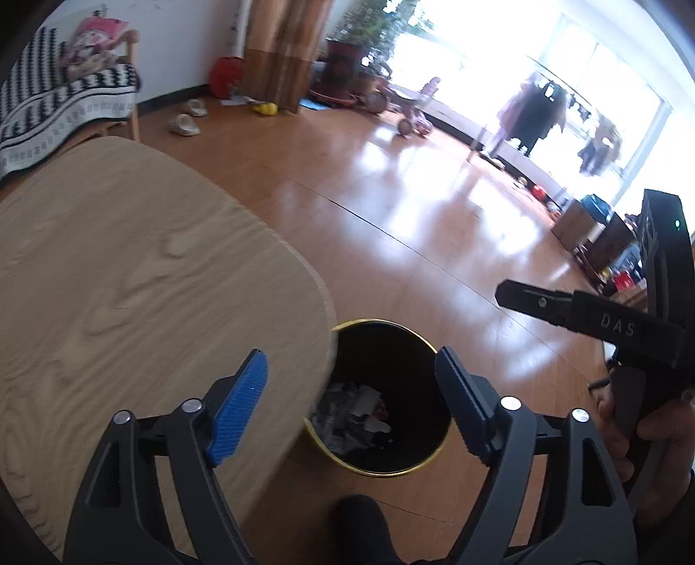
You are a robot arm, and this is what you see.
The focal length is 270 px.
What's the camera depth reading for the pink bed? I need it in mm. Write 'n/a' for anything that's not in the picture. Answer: n/a
